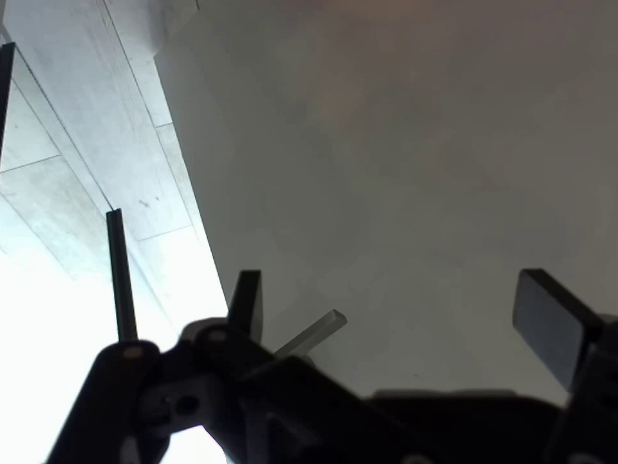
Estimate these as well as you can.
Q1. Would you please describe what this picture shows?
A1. A black gripper is seen above a plain grey surface, with a grey bar-like object near the bottom and a brightly lit, pale planked floor on the left.

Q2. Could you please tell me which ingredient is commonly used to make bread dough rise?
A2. Yeast

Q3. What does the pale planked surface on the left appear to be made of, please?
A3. Wood or wood-look planks

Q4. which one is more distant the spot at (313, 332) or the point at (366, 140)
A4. The point at (366, 140).

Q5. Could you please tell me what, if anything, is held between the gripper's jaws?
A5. Nothing that I can see

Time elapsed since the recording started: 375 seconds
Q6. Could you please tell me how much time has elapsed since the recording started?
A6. 375 seconds have elapsed since the recording started.

